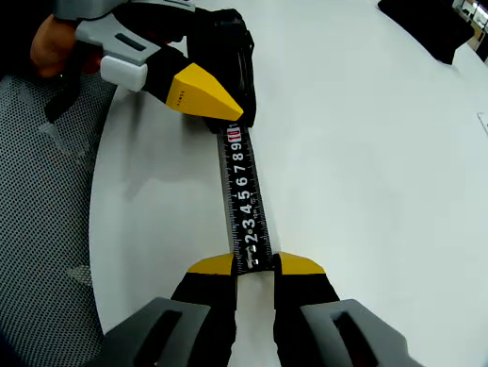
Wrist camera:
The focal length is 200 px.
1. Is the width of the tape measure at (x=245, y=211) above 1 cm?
Yes
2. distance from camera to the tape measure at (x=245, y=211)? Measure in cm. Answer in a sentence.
The tape measure at (x=245, y=211) sits 11.6 cm from the camera.
